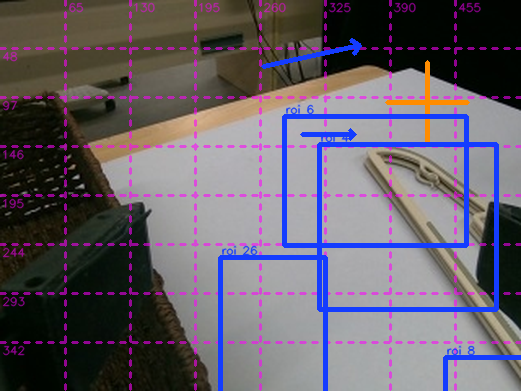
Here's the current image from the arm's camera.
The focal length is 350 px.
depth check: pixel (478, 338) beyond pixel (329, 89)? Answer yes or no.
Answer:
no
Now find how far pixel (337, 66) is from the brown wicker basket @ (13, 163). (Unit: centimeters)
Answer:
139 centimeters
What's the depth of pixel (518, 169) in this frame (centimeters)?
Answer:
42 centimeters
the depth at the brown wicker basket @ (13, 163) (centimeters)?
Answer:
33 centimeters
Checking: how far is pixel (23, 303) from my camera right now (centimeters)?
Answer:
6 centimeters
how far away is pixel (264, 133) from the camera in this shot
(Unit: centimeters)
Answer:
50 centimeters
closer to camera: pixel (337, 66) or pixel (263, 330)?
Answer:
pixel (263, 330)
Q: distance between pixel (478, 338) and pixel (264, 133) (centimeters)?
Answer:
35 centimeters
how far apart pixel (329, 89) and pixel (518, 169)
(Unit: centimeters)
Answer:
34 centimeters
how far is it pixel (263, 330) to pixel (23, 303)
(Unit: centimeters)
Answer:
23 centimeters
